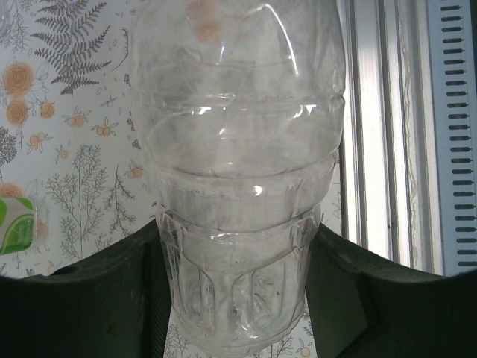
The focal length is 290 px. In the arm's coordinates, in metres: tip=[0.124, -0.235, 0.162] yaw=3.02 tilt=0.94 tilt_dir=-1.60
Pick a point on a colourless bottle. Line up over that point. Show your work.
Colourless bottle: at (236, 186)
Where the gripper would land: (238, 216)
Error right in the picture ≈ 0.009 m
Error up in the picture ≈ 0.012 m
Picture right, in the arm's axes = (cos(yaw), sin(yaw)) = (cos(3.02), sin(3.02)) = (-0.993, 0.121)
Picture up, in the arm's axes = (-sin(yaw), cos(yaw)) = (-0.121, -0.993)
Move = error right * picture right + error up * picture up = 0.009 * (-0.993, 0.121) + 0.012 * (-0.121, -0.993) = (-0.010, -0.011) m
Goal = tip + move = (0.124, -0.235) + (-0.010, -0.011) = (0.114, -0.246) m
Distance to move = sqrt((-0.010)^2 + (-0.011)^2) = 0.015 m
Lined up before moving (within 0.02 m)? 0.015 < 0.02, so yes
